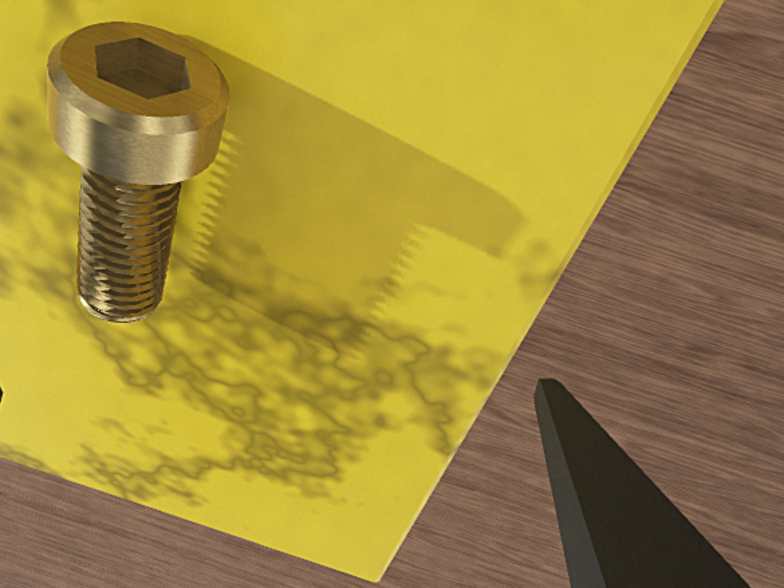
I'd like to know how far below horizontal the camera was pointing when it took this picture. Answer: 45 degrees
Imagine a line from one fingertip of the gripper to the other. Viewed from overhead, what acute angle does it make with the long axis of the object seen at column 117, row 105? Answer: 72 degrees
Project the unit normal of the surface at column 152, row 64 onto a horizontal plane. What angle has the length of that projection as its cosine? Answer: 90 degrees
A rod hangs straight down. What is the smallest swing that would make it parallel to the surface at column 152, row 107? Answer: 0 degrees
